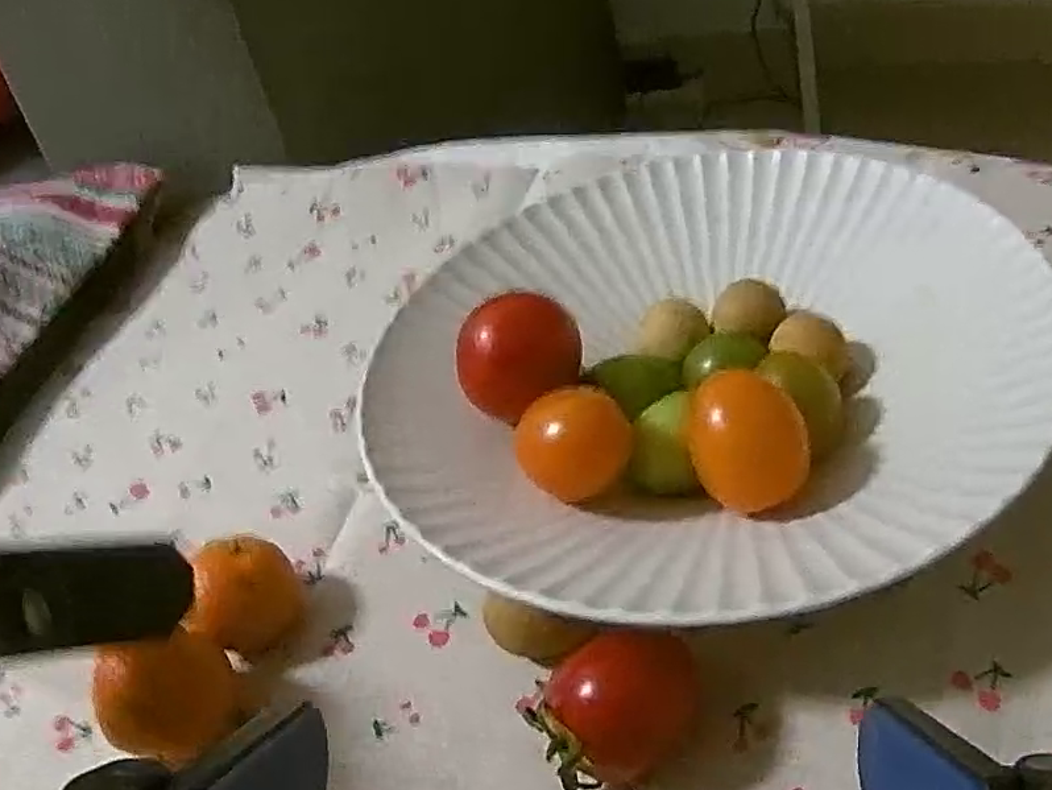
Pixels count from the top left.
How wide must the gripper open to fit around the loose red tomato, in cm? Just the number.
3.4
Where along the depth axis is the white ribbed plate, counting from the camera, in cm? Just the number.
27.5
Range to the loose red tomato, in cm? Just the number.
21.5
